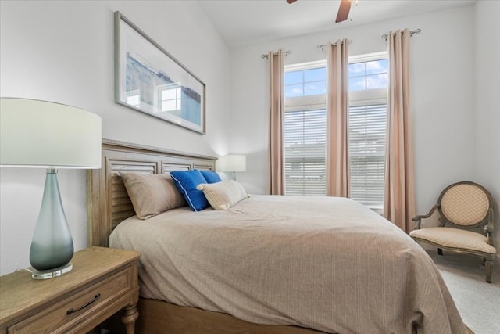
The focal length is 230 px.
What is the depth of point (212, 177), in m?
2.455
